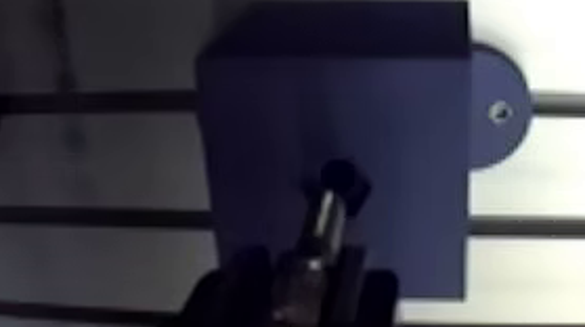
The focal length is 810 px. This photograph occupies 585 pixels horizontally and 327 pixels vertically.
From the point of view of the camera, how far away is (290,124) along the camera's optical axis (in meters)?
0.218

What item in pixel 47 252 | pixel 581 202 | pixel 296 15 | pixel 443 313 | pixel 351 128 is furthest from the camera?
pixel 47 252

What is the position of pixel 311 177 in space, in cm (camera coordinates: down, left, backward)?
(0.4, -0.5, -22.4)

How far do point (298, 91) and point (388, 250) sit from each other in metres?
0.053

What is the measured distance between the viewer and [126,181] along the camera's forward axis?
1.045ft

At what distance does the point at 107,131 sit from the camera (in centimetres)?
31.1

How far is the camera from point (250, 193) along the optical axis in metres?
0.229

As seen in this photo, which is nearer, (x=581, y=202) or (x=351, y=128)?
(x=351, y=128)

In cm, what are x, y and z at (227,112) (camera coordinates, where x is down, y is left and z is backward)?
(-1.4, 1.8, -22.0)

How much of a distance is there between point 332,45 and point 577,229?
0.136m

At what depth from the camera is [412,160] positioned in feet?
0.709

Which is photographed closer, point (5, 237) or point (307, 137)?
point (307, 137)

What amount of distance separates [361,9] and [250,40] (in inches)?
1.72

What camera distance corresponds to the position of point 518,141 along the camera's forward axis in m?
0.268

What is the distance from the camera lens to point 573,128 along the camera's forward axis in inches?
10.82

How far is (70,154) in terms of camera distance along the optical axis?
31.8 cm

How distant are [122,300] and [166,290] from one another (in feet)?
0.079

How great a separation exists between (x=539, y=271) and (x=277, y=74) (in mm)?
148

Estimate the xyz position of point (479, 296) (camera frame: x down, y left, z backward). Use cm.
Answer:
(5.3, -7.4, -31.0)

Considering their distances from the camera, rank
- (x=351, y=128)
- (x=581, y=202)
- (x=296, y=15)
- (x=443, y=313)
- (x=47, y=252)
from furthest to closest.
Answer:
(x=47, y=252) > (x=443, y=313) > (x=581, y=202) > (x=296, y=15) > (x=351, y=128)

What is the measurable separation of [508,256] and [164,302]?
0.478 ft

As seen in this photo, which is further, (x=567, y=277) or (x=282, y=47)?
(x=567, y=277)

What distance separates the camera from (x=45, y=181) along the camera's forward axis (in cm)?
32.6
